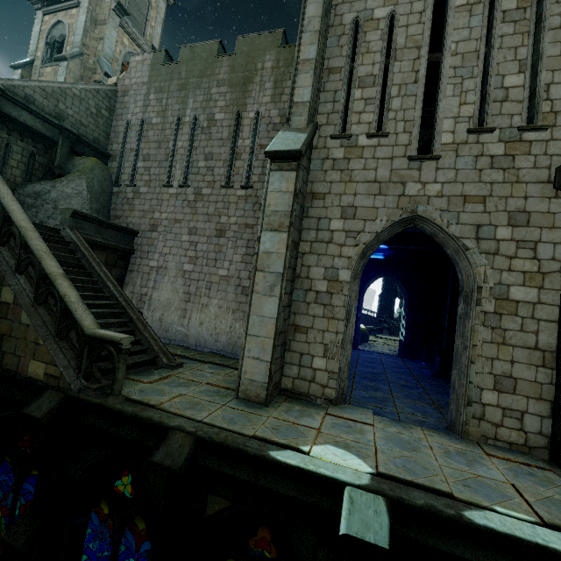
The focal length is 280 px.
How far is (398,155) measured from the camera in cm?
724

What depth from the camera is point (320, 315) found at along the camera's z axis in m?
7.41

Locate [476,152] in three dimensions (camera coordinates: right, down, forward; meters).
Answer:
(4.70, -3.06, 6.72)

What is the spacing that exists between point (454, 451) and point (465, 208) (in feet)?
17.4

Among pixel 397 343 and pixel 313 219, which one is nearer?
pixel 313 219

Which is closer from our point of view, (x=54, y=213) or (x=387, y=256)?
(x=54, y=213)

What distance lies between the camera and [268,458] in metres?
4.54

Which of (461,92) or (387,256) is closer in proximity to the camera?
(461,92)

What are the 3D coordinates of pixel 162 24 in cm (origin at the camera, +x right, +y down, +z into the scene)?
(-968, -2105, 2303)

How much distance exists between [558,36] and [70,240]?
15.0m

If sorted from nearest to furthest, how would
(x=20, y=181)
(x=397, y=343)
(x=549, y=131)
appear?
(x=549, y=131) < (x=20, y=181) < (x=397, y=343)

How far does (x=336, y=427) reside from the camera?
5.93 metres

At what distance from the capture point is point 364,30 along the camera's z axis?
787 centimetres

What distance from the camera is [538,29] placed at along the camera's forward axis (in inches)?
266

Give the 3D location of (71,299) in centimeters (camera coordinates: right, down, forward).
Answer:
(-472, 43, 633)

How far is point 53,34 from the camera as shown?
1842cm

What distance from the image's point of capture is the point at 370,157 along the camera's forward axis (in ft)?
24.4

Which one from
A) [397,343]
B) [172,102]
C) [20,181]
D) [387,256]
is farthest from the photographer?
[397,343]

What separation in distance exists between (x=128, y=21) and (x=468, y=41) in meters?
23.7

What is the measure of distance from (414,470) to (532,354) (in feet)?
12.5

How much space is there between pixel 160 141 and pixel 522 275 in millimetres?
15315

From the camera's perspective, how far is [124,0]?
774 inches

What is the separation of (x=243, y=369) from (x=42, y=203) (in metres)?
11.7
